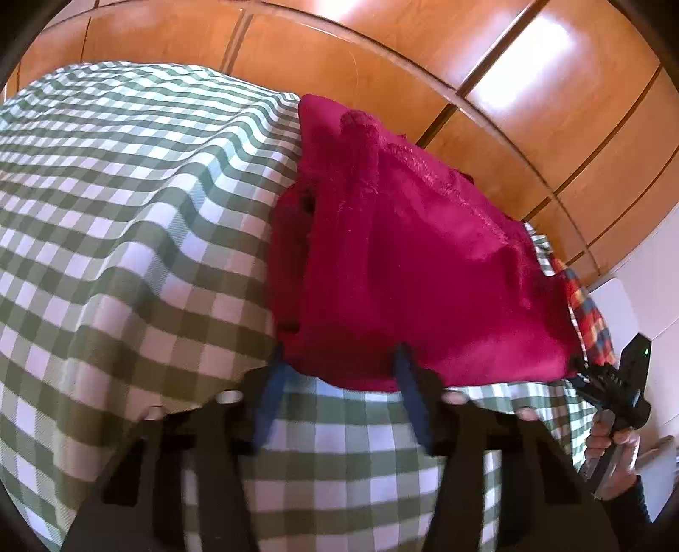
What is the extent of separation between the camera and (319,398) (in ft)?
0.368

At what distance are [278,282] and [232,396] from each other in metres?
0.068

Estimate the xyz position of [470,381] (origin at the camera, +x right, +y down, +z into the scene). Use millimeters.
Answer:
(87, 65, 148)

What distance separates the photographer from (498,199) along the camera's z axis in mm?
520

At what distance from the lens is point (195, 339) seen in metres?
0.102

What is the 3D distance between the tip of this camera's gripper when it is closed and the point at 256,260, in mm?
67

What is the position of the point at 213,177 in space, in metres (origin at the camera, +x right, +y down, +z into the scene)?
(-0.082, -0.070, 0.146)

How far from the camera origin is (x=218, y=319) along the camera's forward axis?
11.2cm

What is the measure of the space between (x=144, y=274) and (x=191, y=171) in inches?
2.92

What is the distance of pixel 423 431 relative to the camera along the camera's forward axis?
0.071 meters

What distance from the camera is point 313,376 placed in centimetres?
11.4

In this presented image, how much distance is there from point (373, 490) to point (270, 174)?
0.699 ft

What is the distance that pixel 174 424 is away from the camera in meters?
0.062

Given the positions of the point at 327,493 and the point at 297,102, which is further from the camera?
the point at 297,102

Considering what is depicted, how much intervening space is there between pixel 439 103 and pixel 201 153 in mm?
421

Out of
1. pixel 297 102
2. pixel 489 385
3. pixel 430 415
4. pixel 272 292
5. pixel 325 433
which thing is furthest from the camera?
pixel 297 102

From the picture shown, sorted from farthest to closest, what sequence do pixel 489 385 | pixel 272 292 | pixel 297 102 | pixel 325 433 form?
pixel 297 102 → pixel 489 385 → pixel 272 292 → pixel 325 433

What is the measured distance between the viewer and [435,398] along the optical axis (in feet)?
0.255

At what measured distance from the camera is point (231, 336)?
111 millimetres

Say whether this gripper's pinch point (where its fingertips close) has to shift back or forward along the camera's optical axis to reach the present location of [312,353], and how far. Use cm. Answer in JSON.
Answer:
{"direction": "back", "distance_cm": 2.2}

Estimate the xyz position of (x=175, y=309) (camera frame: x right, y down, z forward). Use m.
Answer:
(-0.076, 0.012, 0.104)

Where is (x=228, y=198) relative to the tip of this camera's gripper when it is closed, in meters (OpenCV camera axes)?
(-0.071, -0.090, 0.021)

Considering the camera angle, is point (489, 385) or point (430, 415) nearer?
point (430, 415)

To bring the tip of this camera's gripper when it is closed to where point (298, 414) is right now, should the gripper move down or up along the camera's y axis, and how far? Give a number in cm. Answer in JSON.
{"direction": "down", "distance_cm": 2.3}

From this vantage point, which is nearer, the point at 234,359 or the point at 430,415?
the point at 430,415

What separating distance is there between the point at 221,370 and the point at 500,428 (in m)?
0.109

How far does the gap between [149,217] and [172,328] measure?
5.5 cm
